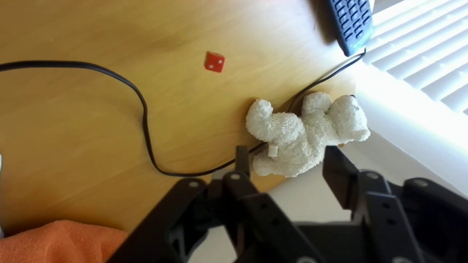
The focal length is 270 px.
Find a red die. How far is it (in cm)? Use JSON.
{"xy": [214, 63], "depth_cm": 30.3}
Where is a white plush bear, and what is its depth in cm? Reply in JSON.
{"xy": [310, 138], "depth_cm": 39.7}
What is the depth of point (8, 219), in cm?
29.0
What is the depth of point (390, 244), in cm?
7.5
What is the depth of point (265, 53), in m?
0.33
